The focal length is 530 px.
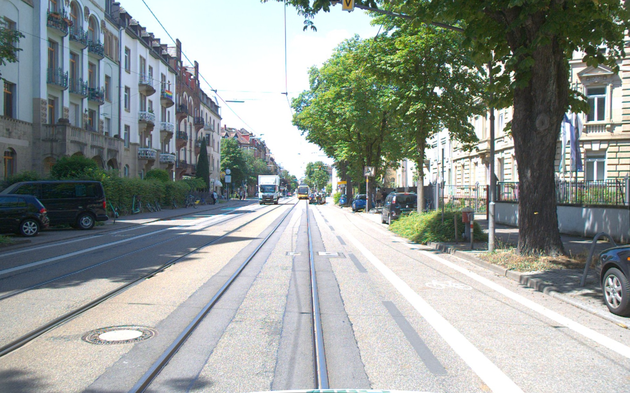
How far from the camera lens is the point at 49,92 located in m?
34.2

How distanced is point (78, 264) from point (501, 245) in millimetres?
11351

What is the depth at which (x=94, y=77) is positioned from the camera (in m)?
41.8

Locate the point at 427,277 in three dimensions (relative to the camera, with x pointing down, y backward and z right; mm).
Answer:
(1543, -10168, 2053)

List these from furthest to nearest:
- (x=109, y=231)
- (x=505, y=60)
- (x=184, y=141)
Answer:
(x=184, y=141) → (x=109, y=231) → (x=505, y=60)

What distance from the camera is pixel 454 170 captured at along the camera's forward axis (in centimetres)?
5381

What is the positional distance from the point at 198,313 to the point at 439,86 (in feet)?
54.4

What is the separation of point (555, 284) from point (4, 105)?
31005mm

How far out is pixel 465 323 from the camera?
6.55 m

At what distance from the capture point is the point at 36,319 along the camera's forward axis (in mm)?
6518

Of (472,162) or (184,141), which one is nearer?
(472,162)

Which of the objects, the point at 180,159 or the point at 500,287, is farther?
the point at 180,159

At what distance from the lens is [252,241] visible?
661 inches

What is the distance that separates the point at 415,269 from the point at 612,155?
2686 centimetres

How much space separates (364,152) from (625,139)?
687 inches

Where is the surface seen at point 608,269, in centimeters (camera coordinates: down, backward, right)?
(103, -753, 410)

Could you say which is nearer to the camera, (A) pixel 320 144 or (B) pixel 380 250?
(B) pixel 380 250

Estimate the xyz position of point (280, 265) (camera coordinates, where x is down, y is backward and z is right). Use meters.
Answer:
(1.47, -11.38, -0.85)

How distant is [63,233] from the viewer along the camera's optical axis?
809 inches

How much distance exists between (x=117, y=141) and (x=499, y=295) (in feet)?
128

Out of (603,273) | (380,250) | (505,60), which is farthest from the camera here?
(380,250)

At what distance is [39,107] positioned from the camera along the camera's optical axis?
3274 centimetres

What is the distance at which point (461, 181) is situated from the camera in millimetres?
50973
